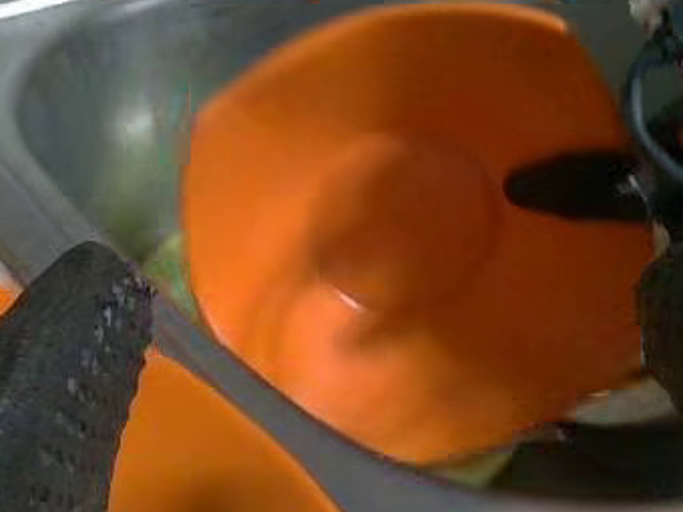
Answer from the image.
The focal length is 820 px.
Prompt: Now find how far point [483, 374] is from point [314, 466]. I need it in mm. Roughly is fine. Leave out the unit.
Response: 195

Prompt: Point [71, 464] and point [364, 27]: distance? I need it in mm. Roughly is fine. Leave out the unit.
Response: 323

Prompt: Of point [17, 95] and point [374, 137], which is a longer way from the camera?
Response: point [374, 137]

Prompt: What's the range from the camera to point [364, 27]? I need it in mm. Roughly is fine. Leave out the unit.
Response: 371

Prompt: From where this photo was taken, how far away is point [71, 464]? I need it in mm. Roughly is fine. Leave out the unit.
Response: 74

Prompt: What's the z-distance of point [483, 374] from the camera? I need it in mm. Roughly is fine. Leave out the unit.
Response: 373

